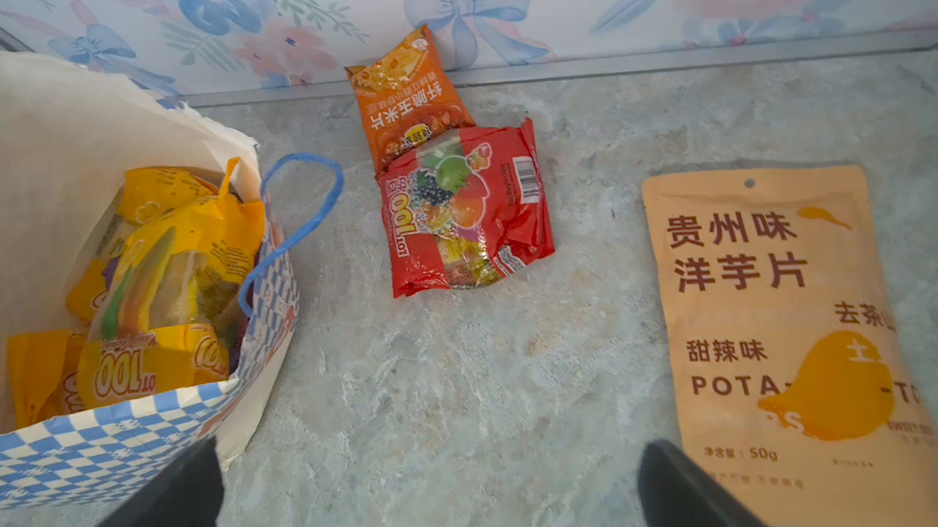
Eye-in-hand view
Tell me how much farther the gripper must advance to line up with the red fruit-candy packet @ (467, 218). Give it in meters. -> 0.309 m
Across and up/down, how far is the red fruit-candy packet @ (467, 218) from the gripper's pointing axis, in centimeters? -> Right 2.4 cm / down 9.9 cm
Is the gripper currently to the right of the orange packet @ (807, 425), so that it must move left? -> No
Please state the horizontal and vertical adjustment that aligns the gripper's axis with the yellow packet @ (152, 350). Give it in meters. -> Left 0.198 m / down 0.122 m
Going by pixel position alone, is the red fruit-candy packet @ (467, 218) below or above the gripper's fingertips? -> Above
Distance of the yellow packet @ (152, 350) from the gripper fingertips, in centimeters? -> 28.5 cm
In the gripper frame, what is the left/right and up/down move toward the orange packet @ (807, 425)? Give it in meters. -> Right 0.251 m / down 0.162 m
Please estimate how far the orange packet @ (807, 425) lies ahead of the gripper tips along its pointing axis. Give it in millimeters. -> 145 mm
